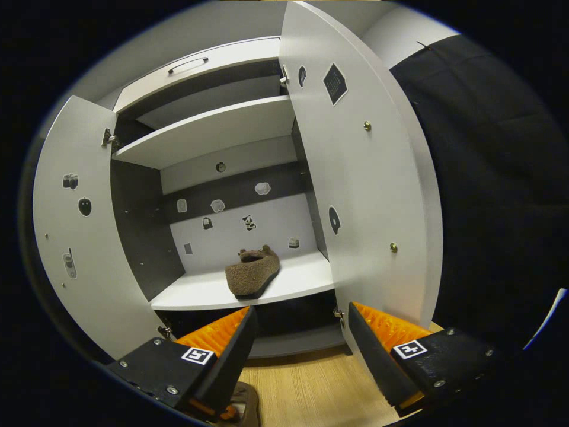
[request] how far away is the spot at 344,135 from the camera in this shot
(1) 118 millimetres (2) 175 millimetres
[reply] 2
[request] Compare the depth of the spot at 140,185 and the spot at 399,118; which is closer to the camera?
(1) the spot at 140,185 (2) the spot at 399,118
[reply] 2
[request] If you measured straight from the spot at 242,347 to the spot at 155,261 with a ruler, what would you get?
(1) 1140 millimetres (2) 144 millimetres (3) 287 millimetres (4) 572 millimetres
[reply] 4
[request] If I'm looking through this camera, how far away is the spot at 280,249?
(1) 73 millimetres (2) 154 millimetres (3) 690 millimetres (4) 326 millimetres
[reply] 3
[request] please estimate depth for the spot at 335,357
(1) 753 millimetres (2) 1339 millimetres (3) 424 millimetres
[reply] 3
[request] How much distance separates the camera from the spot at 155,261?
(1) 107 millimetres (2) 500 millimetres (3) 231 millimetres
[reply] 2
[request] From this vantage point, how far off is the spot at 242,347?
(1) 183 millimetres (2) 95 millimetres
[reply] 2
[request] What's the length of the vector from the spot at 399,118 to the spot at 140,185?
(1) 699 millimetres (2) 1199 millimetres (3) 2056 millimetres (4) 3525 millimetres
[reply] 1
